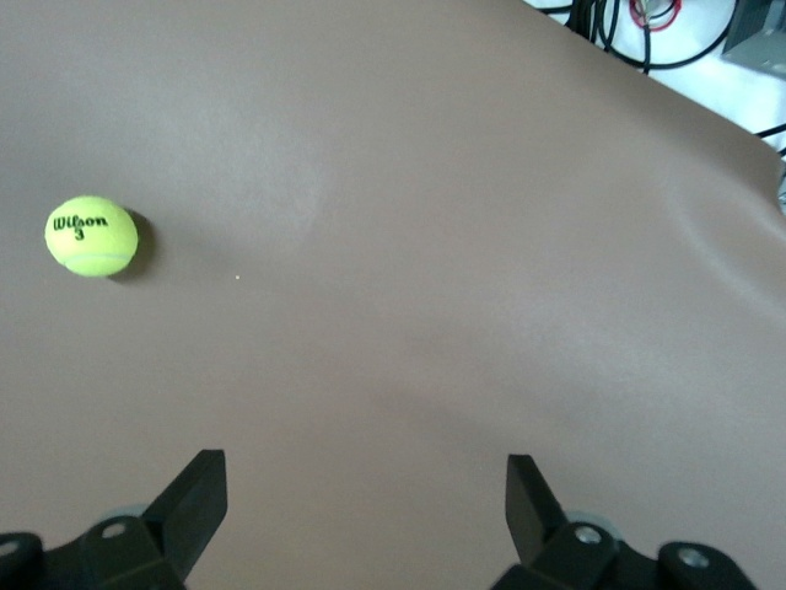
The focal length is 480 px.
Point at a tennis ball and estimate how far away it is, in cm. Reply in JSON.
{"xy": [91, 235], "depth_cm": 38.9}
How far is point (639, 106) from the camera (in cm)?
45.1
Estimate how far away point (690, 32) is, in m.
0.451
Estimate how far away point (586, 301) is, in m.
0.468
